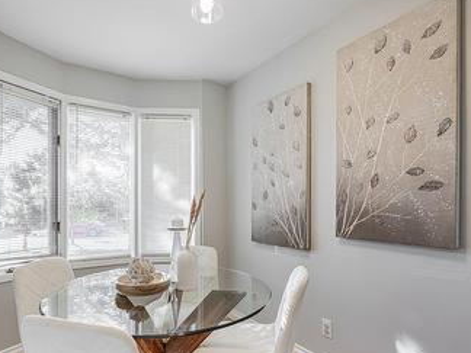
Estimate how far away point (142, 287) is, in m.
1.77
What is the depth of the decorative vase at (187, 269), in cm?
188.8
